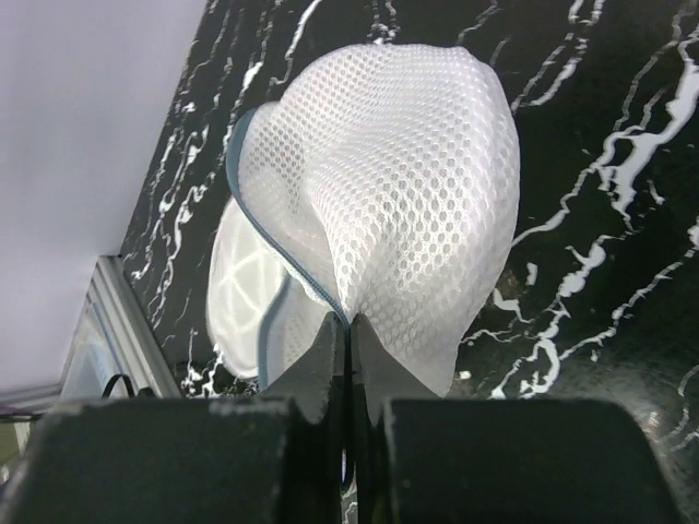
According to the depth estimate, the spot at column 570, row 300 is 20.6cm from the camera.
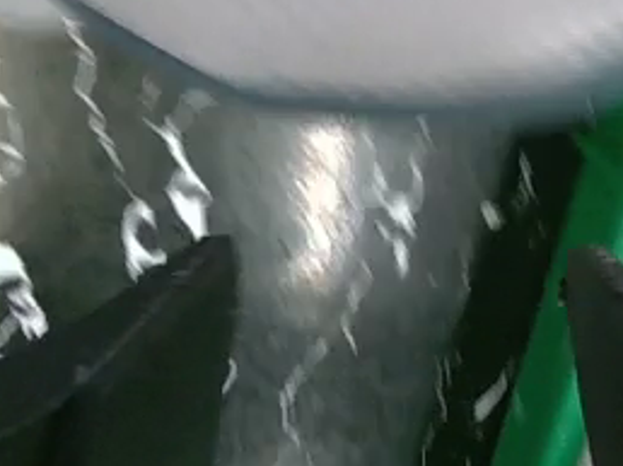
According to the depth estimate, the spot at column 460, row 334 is 32.7cm from the camera.
